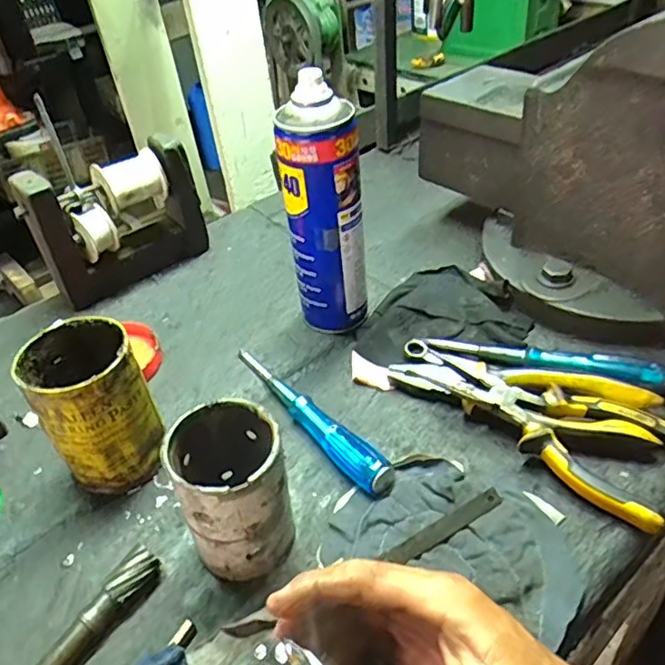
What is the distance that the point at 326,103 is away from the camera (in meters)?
0.447

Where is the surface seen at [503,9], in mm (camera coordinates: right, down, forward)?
(363, -683, 1244)

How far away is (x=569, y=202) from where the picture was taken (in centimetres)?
51.8

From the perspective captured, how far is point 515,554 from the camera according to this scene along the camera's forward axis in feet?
1.218

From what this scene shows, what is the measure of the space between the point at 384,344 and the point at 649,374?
0.217 meters

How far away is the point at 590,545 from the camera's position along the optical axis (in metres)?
0.379

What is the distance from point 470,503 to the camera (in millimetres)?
397

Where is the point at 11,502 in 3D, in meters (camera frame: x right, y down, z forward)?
(-0.244, 0.129, 0.449)

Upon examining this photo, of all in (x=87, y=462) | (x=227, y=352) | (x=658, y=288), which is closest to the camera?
(x=87, y=462)

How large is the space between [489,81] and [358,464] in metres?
0.426

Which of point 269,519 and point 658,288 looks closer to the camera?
point 269,519

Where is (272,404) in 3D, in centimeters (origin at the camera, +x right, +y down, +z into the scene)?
(-5.2, 6.2, 50.8)

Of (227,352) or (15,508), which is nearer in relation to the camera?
(15,508)

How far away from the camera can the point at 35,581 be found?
40.0cm

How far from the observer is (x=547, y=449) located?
1.342 ft

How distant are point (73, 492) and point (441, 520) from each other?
0.277m

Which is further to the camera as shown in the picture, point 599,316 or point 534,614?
point 599,316

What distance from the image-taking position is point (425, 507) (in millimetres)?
408

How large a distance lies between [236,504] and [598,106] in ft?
1.291

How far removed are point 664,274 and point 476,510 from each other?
9.95 inches

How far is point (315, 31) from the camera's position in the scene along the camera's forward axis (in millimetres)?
1009

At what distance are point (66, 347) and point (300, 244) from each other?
205 mm

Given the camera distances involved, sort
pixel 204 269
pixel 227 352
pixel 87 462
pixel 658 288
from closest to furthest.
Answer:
pixel 87 462 < pixel 658 288 < pixel 227 352 < pixel 204 269
